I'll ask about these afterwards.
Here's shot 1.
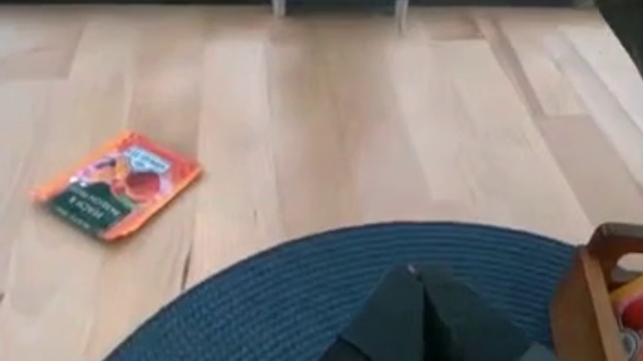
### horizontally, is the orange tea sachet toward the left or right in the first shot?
left

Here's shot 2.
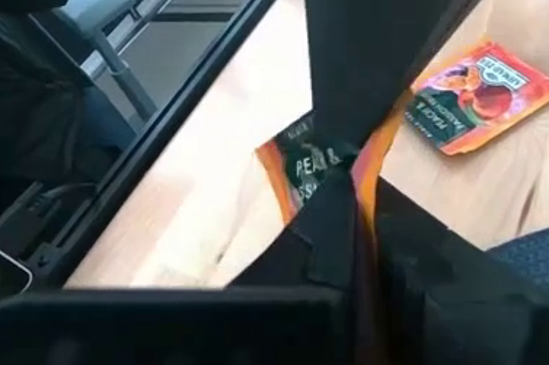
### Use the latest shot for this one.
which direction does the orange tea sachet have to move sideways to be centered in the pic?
left

